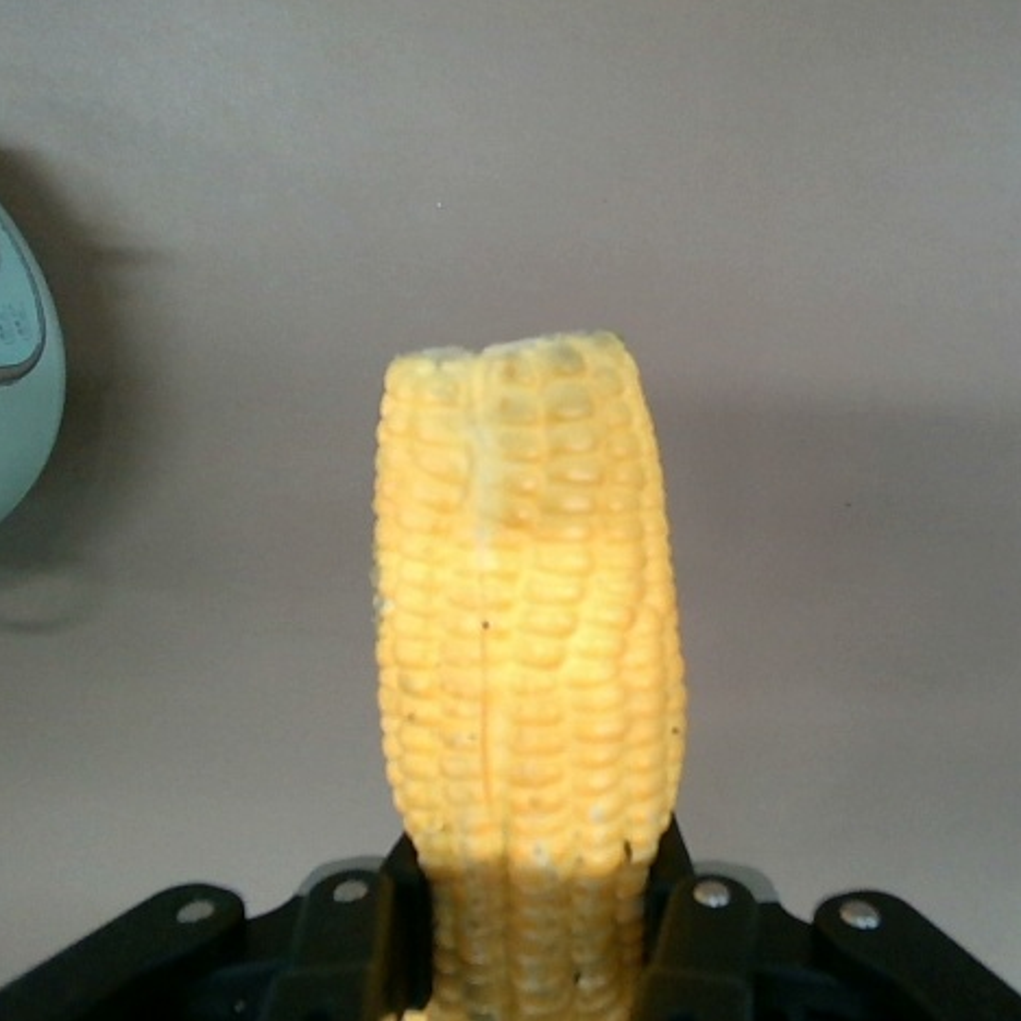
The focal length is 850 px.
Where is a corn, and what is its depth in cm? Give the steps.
Pixel: (531, 668)
Edge pixels: (379, 696), (680, 682)
Size in pixels = √((680 - 379)² + (696 - 682)²) = 301 px
Actual size ≈ 4.3 cm
Distance from the camera = focal length · actual size / size in pixels = 850 · 4.3 / 301 = 12.1 cm
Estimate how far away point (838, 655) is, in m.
0.535
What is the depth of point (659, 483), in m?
0.118
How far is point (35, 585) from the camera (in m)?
0.496
